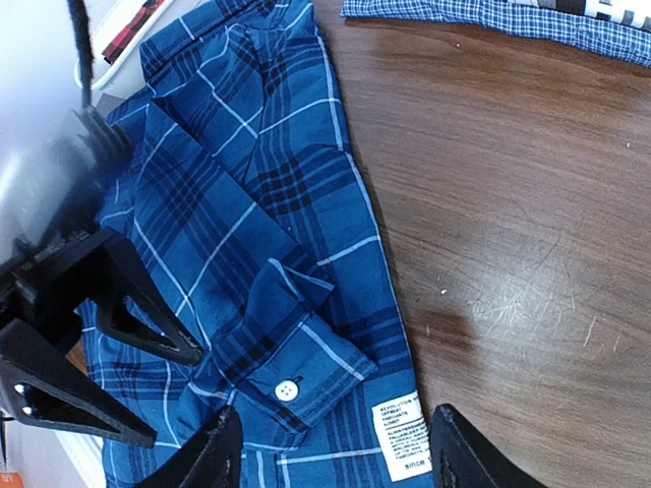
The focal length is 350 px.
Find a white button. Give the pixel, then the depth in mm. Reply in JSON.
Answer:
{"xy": [287, 388], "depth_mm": 182}

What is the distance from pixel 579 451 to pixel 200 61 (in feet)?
1.513

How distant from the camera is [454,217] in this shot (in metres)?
0.203

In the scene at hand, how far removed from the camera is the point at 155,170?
0.285 m

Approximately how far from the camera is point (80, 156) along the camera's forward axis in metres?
0.093

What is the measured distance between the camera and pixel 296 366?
7.18 inches

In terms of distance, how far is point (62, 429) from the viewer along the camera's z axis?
11.1cm

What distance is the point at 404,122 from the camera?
232 mm

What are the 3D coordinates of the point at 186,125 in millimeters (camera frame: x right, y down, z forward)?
(-142, -115, 307)

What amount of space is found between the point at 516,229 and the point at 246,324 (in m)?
0.167

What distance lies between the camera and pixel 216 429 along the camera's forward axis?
75mm

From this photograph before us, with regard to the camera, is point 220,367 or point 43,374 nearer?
point 43,374

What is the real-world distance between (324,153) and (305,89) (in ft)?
0.231

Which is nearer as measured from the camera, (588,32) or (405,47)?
(588,32)

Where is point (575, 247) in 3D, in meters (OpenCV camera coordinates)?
(0.143, 0.003, 0.166)

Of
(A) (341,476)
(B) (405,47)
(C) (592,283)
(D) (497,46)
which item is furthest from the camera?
(B) (405,47)

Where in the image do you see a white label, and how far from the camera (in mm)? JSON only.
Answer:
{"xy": [405, 434], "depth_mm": 170}

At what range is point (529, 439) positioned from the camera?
15.1 cm

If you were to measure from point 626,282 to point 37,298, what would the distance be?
30.1 cm
